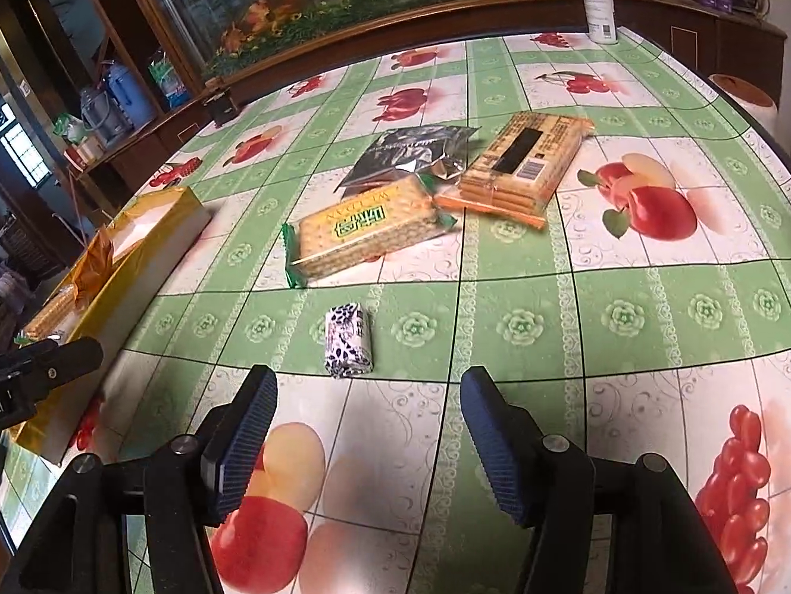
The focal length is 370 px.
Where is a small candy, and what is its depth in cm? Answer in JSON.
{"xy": [347, 327], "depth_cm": 17.6}
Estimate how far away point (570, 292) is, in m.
0.160
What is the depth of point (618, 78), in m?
0.285
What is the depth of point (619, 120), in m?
0.237
